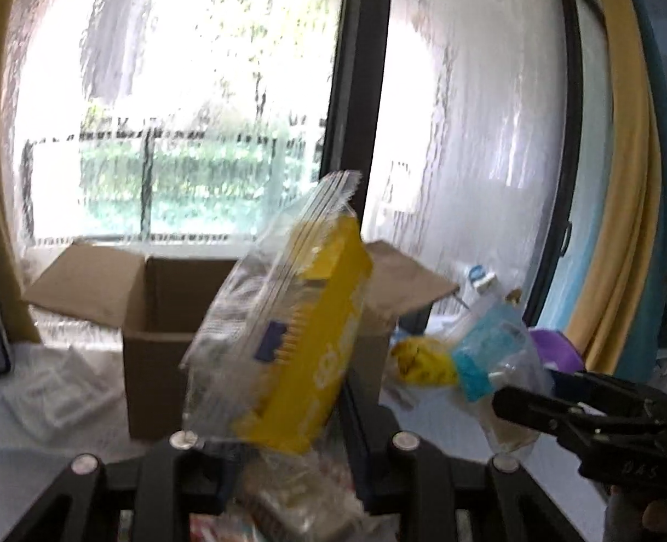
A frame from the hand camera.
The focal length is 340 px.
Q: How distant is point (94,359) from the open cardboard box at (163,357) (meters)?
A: 0.209 m
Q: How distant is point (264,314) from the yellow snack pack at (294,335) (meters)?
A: 0.009 m
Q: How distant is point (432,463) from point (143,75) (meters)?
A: 0.600 m
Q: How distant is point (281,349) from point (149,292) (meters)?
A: 0.438 m
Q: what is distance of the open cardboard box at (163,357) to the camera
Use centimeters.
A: 25.2 cm
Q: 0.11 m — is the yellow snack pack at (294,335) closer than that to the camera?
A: yes
